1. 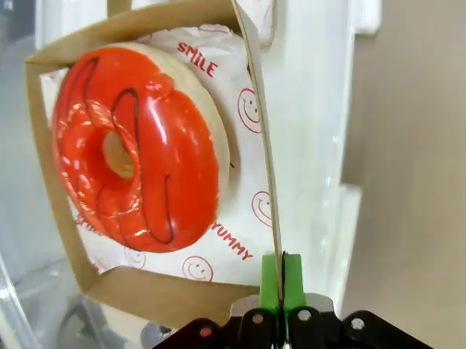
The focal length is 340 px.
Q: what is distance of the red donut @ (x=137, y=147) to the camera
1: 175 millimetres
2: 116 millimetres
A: 2
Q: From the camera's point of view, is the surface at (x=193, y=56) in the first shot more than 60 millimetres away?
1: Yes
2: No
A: 1
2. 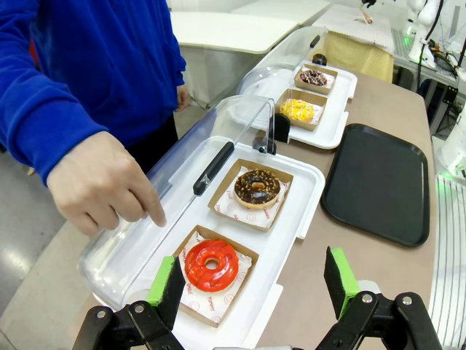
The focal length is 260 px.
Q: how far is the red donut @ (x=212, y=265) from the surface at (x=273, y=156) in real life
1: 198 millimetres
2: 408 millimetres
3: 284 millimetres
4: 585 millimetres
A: 3
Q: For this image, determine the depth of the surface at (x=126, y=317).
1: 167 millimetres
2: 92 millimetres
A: 2
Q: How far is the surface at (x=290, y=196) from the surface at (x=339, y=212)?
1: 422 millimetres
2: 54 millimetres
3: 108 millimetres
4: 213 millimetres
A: 3
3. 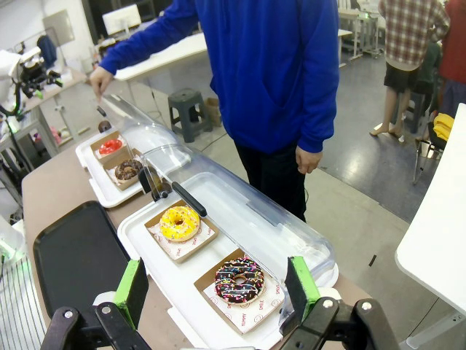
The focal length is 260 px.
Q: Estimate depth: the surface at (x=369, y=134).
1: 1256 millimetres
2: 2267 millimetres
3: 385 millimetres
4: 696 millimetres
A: 2
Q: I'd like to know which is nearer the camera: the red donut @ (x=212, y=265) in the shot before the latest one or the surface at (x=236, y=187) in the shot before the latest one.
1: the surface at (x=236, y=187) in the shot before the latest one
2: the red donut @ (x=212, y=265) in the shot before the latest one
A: 2
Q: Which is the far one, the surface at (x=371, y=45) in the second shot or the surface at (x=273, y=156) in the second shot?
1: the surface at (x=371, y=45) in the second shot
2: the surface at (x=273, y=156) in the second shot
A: 1
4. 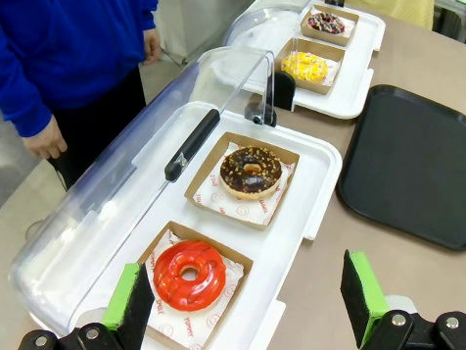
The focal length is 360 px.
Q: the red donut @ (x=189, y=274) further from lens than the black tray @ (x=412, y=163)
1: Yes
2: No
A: 2
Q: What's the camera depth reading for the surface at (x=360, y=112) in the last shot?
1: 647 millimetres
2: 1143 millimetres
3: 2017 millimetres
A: 1
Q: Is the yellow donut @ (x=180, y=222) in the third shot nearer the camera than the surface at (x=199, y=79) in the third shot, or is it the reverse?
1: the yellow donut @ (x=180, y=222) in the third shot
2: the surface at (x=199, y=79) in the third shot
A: 1
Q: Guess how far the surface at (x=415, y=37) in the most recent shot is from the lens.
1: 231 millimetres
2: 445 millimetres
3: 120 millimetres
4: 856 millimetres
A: 4
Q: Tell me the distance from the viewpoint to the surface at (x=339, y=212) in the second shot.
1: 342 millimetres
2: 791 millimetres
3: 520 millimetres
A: 3
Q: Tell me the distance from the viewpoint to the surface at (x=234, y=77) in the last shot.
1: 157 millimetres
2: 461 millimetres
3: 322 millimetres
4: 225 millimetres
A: 2
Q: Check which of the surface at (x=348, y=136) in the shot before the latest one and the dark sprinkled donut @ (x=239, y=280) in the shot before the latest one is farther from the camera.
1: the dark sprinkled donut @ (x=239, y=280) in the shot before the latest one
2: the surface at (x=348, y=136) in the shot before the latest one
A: 2
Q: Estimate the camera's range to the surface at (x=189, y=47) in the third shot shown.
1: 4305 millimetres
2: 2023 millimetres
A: 2
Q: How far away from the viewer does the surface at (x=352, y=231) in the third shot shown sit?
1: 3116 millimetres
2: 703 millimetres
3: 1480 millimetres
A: 3
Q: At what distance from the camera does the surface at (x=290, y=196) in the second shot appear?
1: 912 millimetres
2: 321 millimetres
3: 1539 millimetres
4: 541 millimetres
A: 4
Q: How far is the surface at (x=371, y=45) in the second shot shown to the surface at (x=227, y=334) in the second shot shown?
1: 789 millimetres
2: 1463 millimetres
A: 2
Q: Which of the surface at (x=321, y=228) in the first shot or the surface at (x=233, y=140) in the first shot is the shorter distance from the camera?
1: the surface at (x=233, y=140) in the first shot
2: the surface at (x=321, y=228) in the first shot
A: 1
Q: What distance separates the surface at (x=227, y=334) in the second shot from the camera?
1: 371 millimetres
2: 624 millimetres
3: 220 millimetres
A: 1
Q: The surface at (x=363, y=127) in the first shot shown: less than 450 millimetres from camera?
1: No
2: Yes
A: 2
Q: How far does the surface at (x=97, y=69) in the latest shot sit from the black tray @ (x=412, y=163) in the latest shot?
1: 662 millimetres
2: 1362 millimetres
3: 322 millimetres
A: 1
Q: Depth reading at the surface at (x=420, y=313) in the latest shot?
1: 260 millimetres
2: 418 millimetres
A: 2
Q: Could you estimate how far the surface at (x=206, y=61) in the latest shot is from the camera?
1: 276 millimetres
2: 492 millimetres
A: 2
